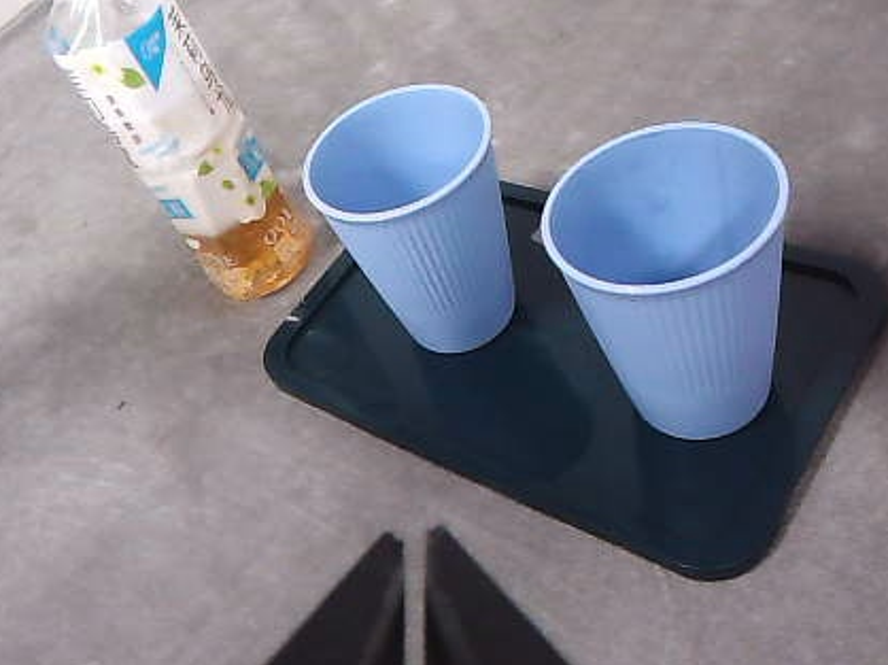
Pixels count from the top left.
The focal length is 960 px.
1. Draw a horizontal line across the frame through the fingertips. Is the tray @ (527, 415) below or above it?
above
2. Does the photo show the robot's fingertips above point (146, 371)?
no
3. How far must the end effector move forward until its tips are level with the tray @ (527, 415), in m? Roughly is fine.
0.28
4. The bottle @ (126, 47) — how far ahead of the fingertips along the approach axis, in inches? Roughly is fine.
13
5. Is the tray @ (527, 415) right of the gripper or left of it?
right
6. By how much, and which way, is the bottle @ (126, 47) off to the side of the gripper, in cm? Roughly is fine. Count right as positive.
-12
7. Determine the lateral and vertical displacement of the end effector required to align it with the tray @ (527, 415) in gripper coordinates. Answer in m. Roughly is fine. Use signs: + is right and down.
(0.05, 0.12)
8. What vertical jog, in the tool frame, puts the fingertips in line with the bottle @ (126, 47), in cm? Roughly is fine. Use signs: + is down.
-4
